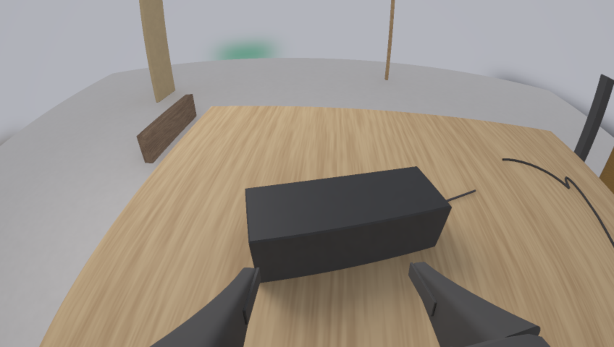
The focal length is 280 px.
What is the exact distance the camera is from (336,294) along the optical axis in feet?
0.644

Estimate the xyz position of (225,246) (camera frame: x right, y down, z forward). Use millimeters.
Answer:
(-71, 64, 234)

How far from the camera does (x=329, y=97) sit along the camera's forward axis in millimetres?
2769

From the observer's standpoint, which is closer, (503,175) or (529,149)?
(503,175)

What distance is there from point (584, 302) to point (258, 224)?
0.307m

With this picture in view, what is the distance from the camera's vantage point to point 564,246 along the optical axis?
8.28 inches

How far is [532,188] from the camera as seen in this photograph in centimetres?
29.5

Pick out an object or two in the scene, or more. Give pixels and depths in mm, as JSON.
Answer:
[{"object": "block", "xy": [342, 222], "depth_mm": 190}]

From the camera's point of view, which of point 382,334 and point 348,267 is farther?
point 348,267

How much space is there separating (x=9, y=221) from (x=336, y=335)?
7.993 ft

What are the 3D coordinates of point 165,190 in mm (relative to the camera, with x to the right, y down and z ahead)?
(-163, 20, 296)

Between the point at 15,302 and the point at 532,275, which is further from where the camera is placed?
the point at 15,302

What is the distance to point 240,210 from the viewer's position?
0.272m

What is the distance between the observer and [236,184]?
1.006 ft

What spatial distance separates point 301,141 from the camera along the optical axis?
0.386 m

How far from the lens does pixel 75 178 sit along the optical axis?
1.649 m

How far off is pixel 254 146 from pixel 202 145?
0.078m

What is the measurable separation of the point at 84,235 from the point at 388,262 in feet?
5.466
